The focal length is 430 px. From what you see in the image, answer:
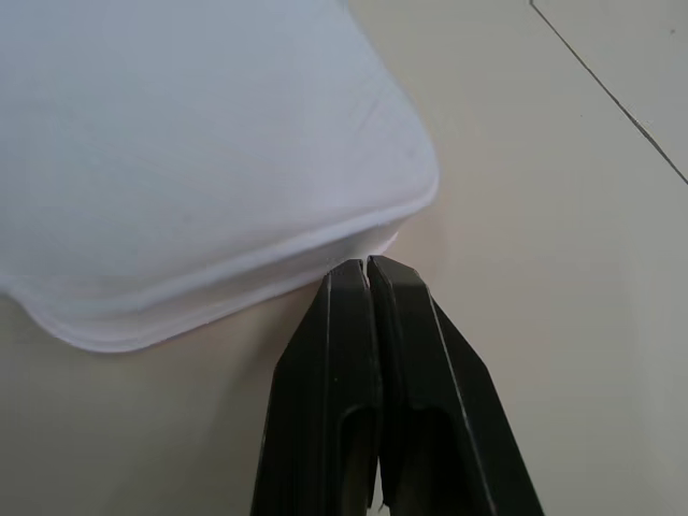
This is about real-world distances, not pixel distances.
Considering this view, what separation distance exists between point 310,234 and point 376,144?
0.031 meters

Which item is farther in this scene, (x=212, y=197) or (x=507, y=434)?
(x=212, y=197)

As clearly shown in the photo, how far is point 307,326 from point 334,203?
0.032 meters

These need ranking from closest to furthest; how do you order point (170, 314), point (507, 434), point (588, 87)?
point (507, 434) < point (170, 314) < point (588, 87)

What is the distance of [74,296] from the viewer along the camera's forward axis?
7.6cm

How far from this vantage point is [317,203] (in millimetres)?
90

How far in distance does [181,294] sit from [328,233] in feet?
0.102

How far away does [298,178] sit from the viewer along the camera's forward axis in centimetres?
9.2

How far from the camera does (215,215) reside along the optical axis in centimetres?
8.5

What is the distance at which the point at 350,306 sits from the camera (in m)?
0.071

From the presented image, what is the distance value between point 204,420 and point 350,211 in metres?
0.053

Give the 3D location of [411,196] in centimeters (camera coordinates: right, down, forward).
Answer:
(1.7, -1.4, 9.8)

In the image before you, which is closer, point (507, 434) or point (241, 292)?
point (507, 434)

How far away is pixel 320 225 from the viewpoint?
88 millimetres

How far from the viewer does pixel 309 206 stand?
90 mm

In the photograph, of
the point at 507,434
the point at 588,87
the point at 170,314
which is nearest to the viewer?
the point at 507,434

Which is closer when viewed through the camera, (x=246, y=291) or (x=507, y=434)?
(x=507, y=434)

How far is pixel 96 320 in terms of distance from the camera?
0.254ft

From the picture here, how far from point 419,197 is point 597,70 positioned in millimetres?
138

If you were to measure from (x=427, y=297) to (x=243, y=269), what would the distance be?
36 millimetres

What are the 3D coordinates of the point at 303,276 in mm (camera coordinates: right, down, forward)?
(-8, 4, 93)

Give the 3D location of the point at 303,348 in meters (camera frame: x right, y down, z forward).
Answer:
(-0.005, 0.014, 0.064)

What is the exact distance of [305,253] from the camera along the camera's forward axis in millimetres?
87
